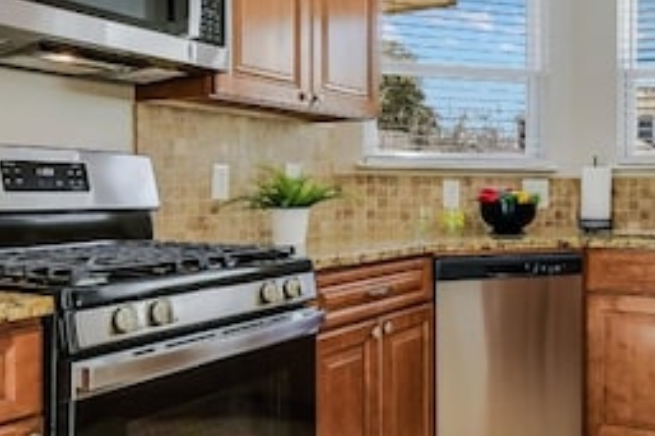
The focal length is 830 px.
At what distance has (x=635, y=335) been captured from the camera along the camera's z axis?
302 centimetres

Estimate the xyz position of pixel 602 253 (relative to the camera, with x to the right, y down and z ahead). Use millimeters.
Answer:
(1065, 139, 3086)

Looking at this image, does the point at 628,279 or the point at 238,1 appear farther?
the point at 628,279

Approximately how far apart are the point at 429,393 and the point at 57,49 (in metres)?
1.67

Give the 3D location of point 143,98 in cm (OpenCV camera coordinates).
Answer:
(-53, -36, 258)

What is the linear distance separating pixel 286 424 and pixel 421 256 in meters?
0.92

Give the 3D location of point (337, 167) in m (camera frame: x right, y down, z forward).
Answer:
(0.05, -0.21, 3.40)

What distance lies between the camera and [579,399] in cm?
314

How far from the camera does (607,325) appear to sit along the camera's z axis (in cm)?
308

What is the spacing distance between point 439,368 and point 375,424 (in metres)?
0.39

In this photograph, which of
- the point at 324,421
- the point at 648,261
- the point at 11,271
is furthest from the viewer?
the point at 648,261

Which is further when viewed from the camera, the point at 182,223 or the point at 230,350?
the point at 182,223

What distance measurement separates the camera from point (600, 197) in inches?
134

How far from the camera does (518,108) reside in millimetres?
3711

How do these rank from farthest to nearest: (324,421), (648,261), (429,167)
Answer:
(429,167) → (648,261) → (324,421)

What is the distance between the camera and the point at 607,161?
11.9ft

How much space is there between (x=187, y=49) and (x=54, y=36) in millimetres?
407

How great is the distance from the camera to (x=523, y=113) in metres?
3.72

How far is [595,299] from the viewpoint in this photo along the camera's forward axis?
310 centimetres

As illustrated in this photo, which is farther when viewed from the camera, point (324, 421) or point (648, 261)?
point (648, 261)

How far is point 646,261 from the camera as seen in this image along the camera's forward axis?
299 centimetres

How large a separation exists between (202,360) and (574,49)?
256 cm

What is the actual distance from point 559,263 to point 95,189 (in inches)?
65.8
